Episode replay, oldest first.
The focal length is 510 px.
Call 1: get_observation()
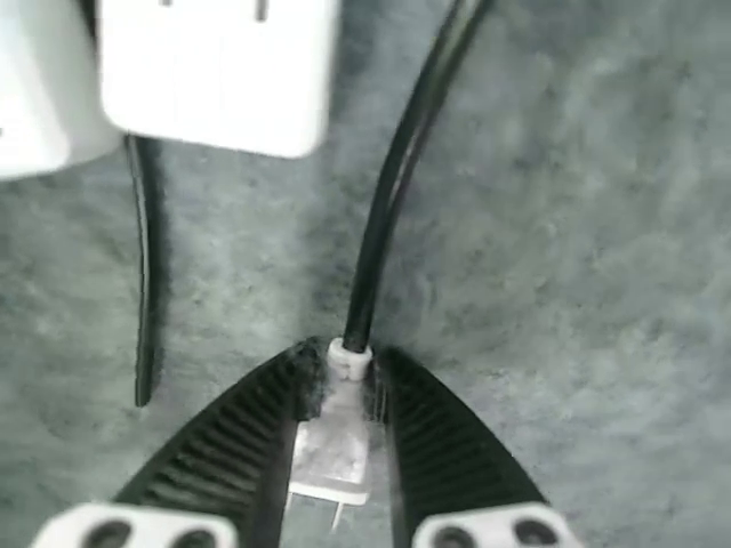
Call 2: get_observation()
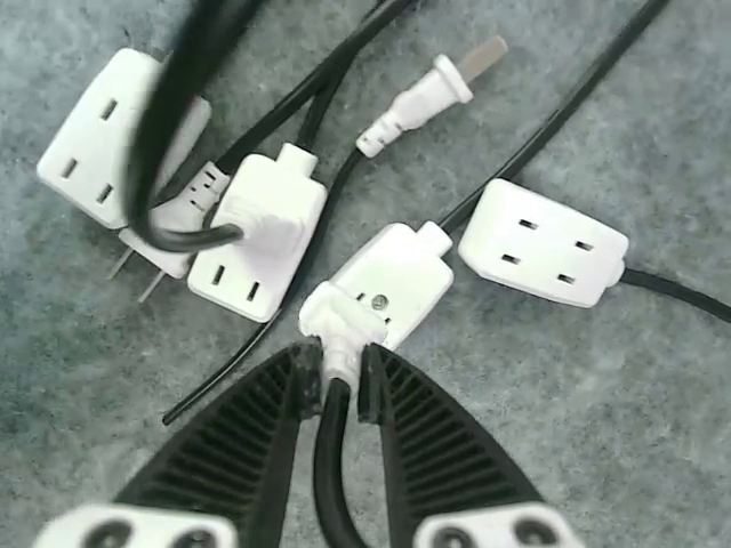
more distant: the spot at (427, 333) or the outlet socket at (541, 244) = spot at (427, 333)
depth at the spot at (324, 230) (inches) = 7
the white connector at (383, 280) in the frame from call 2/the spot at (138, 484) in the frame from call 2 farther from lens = white connector at (383, 280) in the frame from call 2
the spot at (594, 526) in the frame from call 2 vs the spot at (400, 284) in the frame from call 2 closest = spot at (400, 284) in the frame from call 2
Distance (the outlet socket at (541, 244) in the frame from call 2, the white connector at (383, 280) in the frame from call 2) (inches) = 2
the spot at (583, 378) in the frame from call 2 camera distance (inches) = 8
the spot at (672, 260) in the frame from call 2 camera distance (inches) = 7
